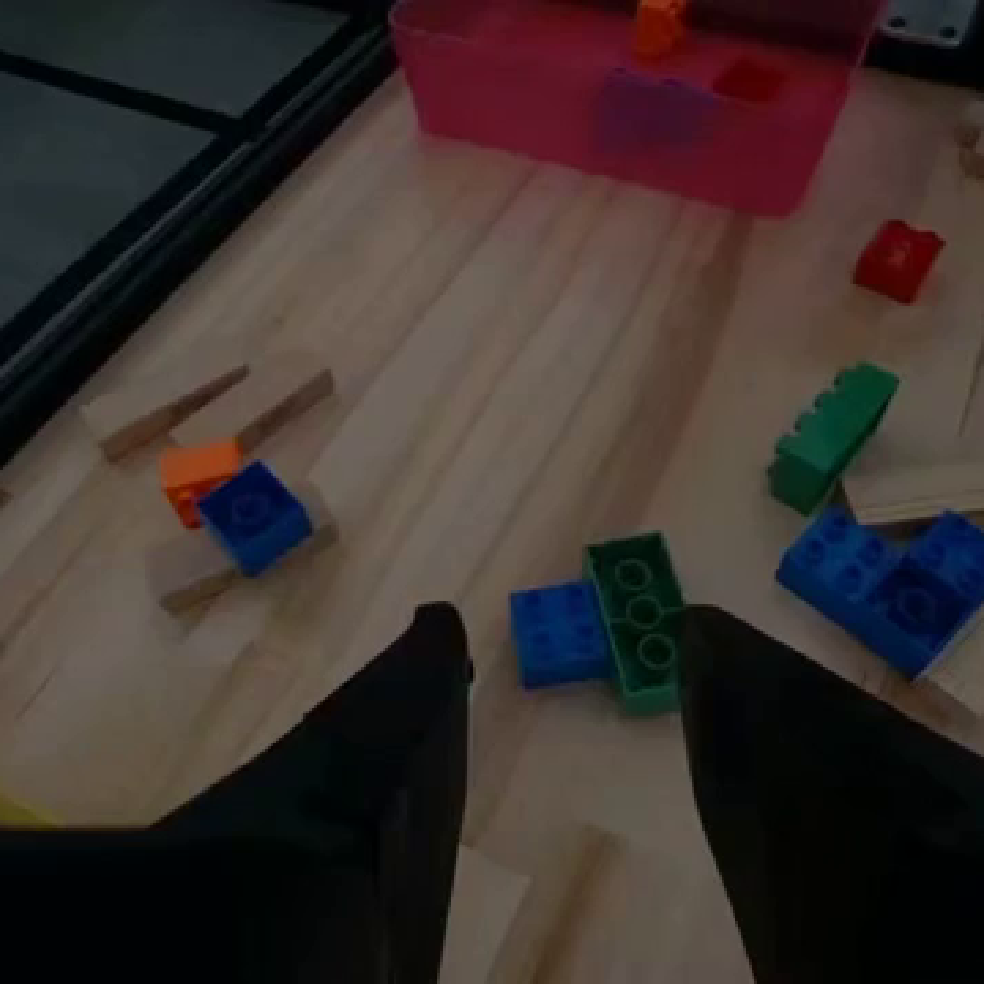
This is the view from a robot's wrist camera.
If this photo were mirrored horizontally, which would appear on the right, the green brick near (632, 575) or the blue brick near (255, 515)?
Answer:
the blue brick
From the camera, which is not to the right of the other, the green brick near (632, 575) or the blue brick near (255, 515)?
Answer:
the blue brick
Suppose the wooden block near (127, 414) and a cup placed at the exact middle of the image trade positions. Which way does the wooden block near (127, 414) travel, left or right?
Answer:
right
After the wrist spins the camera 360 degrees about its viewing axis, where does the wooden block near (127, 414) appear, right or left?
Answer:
left
